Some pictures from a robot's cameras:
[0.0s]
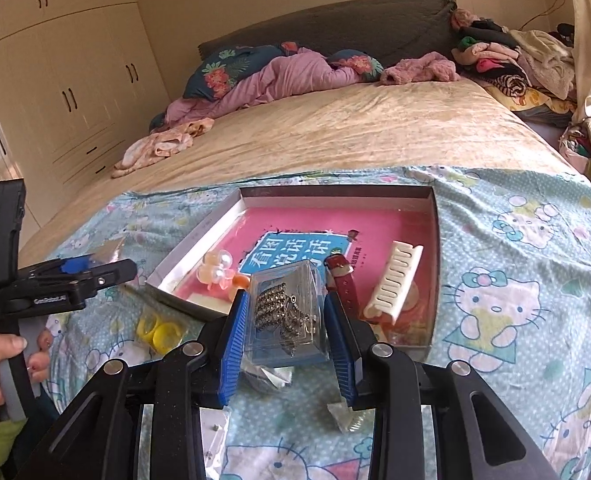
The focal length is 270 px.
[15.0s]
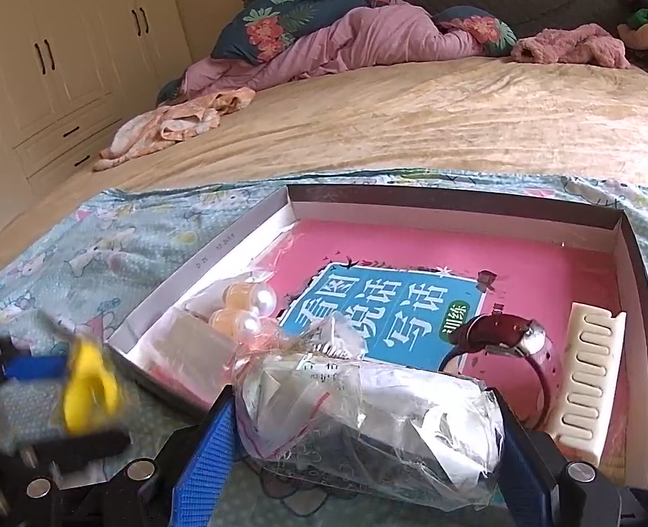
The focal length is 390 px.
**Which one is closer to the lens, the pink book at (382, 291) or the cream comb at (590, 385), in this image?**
the cream comb

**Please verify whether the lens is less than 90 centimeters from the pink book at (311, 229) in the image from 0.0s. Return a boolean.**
true

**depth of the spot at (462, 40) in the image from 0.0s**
~102.9 centimeters

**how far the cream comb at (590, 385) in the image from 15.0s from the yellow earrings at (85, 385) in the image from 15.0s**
~23.2 centimeters

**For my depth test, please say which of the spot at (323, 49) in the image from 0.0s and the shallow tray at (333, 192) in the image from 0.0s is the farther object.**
the spot at (323, 49) in the image from 0.0s

